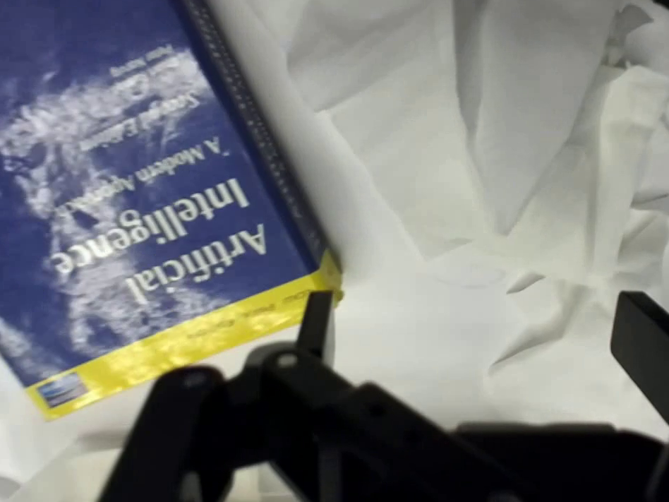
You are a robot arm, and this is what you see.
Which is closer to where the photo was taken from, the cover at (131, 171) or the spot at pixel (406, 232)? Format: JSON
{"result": "cover at (131, 171)"}
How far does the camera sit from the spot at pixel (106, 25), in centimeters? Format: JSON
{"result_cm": 23.6}
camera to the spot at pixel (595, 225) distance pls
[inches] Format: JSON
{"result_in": 11.1}
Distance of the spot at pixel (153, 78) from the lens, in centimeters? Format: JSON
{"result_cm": 24.3}
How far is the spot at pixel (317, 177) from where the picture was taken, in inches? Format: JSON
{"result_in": 11.6}
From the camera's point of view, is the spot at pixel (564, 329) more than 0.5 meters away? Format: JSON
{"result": false}
